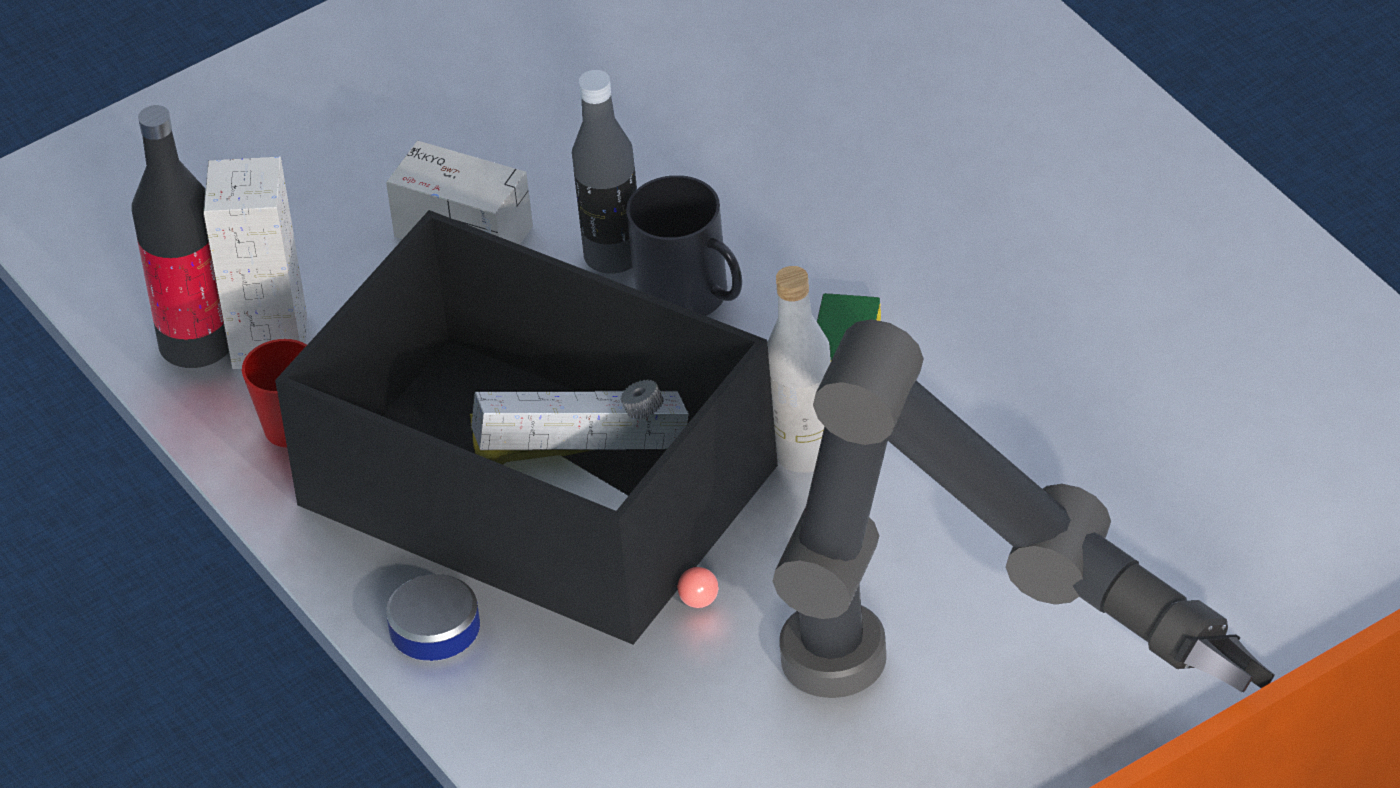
Find the depth of the box at x=572, y=421. (in metres) Use a full sentence. Answer: The distance between the lens and the box at x=572, y=421 is 5.11 meters.
Tell me the distance from the camera to the bottle at x=603, y=178. (in metres) Use a full sentence. Answer: From where the picture was taken, the bottle at x=603, y=178 is about 5.32 meters away.
Give me the range from the camera to the surface at x=457, y=174. (in metres) Use a full sentence. Answer: The surface at x=457, y=174 sits 5.41 meters from the camera.
What is the direct line distance between the surface at x=228, y=15 and the box at x=572, y=421 (metres)? Use a full sentence. Answer: The distance separating the surface at x=228, y=15 and the box at x=572, y=421 is roughly 1.92 meters.
What distance separates the ball at x=697, y=587 from the bottle at x=603, y=178 (metres)? Use a full sentence. Answer: The distance separating the ball at x=697, y=587 and the bottle at x=603, y=178 is roughly 0.48 meters.
How far into the scene is the ball at x=697, y=587, counting from the camera (metres)? Use a full sentence. Answer: The z-distance from the camera to the ball at x=697, y=587 is 5.06 meters.
